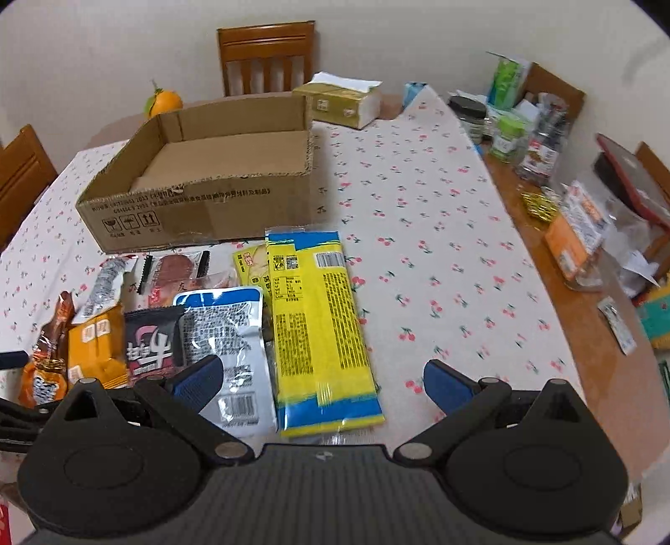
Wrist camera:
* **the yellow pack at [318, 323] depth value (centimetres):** 22.3
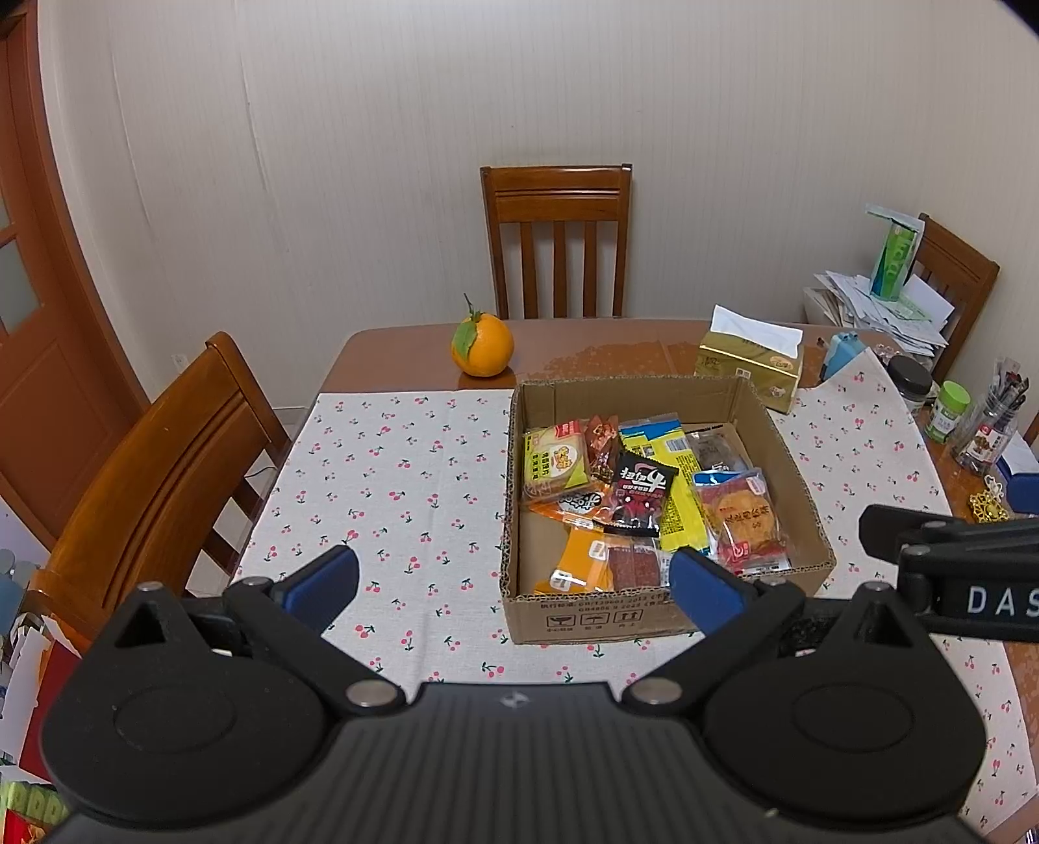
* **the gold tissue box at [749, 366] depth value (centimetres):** 52.6
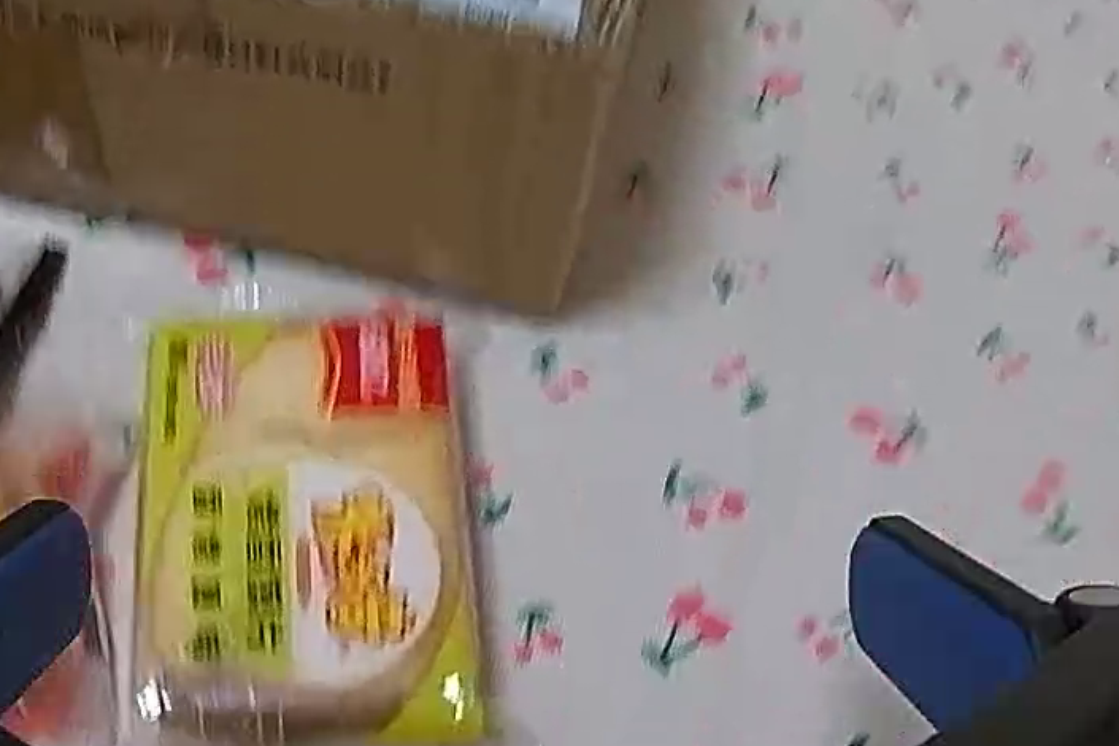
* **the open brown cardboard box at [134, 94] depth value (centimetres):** 22.0
